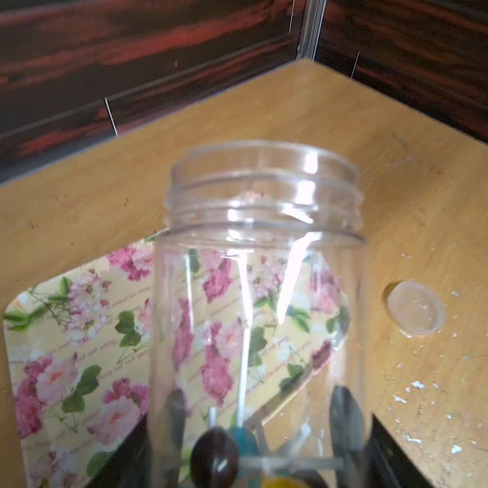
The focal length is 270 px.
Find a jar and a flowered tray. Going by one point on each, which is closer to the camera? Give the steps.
Jar: at (260, 415), depth ~ 5.6 cm
Flowered tray: at (78, 322), depth ~ 25.6 cm
Depths: 5.6 < 25.6
Answer: jar
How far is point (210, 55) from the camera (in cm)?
49.9
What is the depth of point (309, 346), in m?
0.06
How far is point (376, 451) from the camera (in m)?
0.06
